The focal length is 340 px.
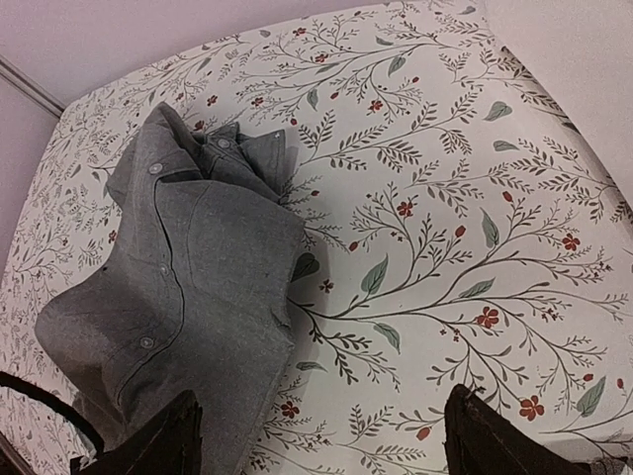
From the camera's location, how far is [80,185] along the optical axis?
0.439 m

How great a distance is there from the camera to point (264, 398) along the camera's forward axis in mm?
215

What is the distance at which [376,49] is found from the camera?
13.08 inches

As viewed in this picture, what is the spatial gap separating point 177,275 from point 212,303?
0.134 feet

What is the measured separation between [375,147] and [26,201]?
2.294 feet

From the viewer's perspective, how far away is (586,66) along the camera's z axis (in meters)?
0.162

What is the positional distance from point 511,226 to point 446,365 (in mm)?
115

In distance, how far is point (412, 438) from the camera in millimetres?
202

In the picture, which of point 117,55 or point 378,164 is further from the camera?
point 117,55

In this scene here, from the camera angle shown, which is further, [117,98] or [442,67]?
[117,98]

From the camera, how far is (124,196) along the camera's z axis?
364 mm

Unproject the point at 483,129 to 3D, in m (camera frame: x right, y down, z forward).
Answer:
(0.145, -0.094, 0.262)

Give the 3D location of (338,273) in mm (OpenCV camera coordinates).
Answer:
(16, 29, 261)

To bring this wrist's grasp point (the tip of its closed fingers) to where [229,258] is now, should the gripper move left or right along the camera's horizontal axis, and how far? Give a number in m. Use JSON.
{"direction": "left", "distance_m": 0.060}

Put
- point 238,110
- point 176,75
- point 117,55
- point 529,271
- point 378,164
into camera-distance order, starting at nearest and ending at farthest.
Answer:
point 529,271 → point 378,164 → point 238,110 → point 176,75 → point 117,55

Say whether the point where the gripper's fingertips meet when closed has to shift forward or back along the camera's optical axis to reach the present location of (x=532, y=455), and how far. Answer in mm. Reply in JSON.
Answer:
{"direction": "back", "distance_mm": 42}

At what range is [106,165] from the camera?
16.82 inches

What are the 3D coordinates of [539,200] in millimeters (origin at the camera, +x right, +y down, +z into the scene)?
(175, -28, 227)

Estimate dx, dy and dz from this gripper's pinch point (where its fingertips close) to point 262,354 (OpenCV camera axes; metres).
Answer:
(-0.041, 0.032, 0.135)

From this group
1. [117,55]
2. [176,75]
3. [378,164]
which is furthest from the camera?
[117,55]

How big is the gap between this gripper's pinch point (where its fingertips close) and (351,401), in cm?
15.0

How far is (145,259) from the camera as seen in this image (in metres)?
0.289

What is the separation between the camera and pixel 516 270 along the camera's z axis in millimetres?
218

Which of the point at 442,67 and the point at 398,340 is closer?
the point at 398,340

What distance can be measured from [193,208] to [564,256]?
10.95 inches

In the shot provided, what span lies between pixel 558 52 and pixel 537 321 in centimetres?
20.2

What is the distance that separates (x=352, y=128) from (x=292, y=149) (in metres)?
0.061
